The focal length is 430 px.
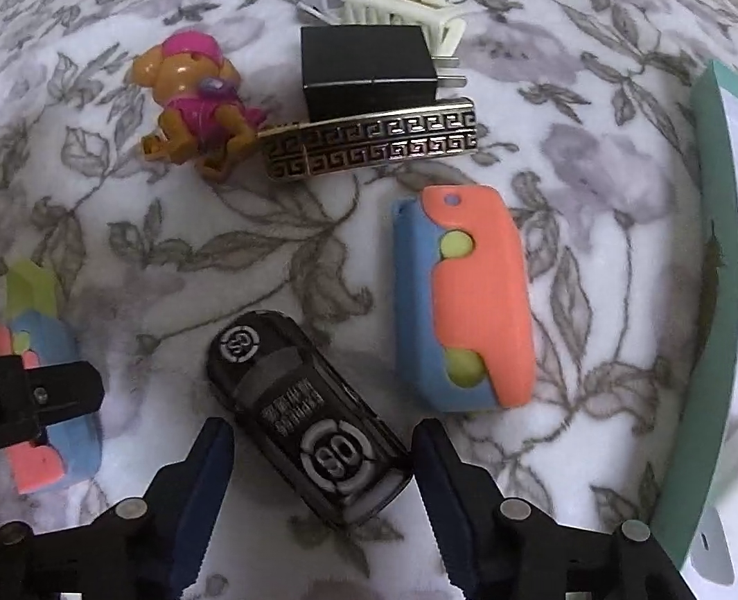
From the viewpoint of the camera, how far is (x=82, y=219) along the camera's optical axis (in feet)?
0.53

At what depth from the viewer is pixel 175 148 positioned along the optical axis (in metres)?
0.14

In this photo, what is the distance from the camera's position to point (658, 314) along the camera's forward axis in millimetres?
136

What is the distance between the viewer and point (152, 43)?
20.0 cm

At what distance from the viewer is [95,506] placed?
121 millimetres

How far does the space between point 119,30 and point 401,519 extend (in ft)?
1.03

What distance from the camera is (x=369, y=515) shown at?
10.8cm

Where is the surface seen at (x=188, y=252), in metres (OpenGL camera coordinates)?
(-0.068, 0.019, -0.152)

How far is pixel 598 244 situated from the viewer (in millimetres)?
145

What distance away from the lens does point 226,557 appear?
116 millimetres

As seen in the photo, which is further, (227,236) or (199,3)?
(199,3)

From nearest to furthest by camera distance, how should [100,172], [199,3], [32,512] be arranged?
[32,512], [100,172], [199,3]

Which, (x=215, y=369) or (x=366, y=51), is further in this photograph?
(x=366, y=51)

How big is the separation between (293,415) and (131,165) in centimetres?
14.2

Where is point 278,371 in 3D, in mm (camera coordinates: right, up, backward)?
(-25, -20, -116)

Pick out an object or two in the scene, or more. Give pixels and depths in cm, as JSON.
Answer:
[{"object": "floral blanket", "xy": [241, 215], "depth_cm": 15.5}, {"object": "toy car", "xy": [306, 416], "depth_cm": 11.1}]

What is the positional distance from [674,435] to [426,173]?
0.449 ft

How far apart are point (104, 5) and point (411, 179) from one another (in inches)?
11.85
